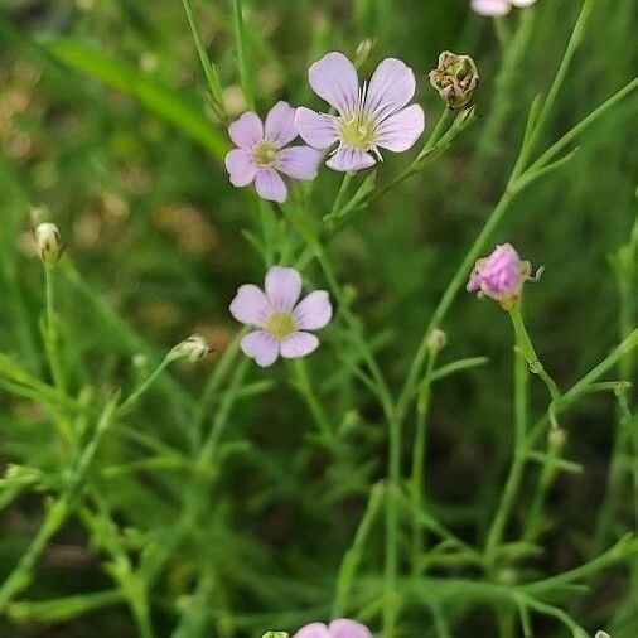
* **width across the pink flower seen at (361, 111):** 0.011 m
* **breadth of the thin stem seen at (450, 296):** 0.001 m
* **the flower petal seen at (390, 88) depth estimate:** 0.169 m
